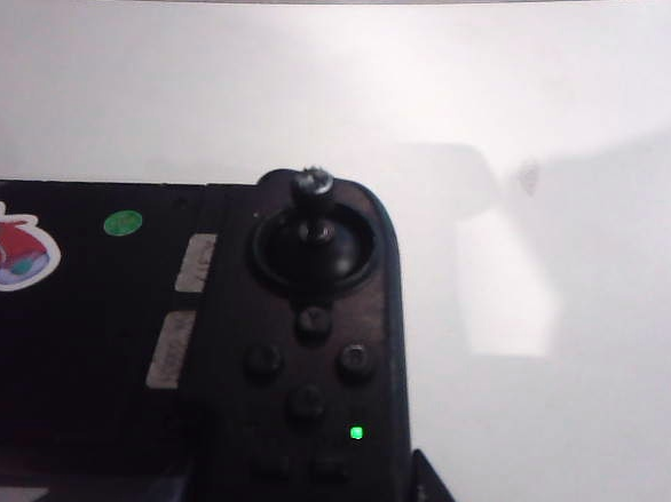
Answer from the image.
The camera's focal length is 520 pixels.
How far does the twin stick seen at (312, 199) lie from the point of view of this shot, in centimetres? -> 10.9 centimetres.
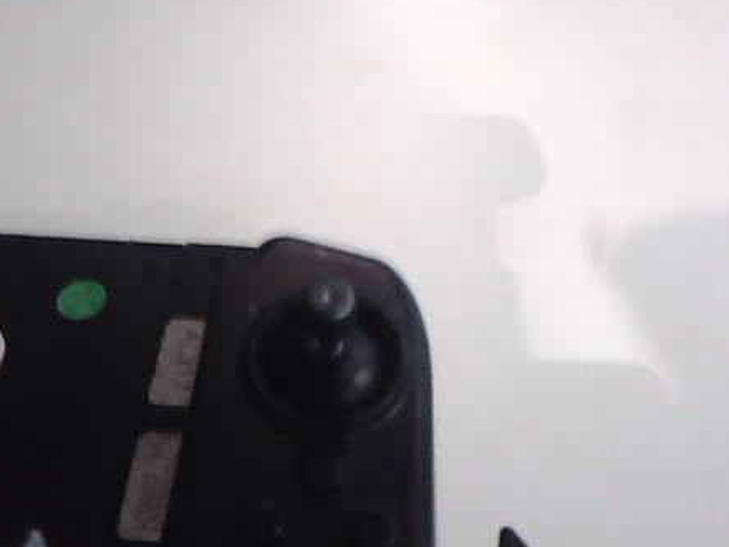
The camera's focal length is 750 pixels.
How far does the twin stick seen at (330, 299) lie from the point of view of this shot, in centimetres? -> 14.5 centimetres.
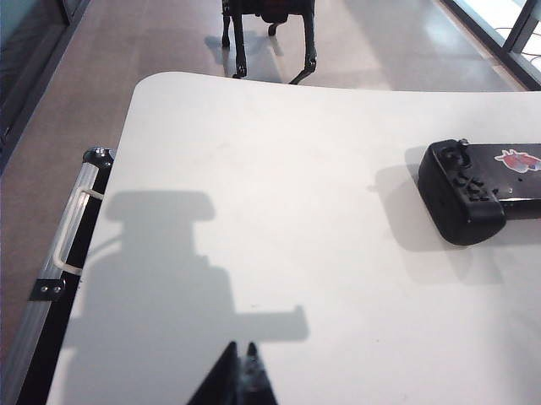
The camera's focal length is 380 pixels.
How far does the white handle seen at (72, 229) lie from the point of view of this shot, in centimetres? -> 54.5 centimetres.
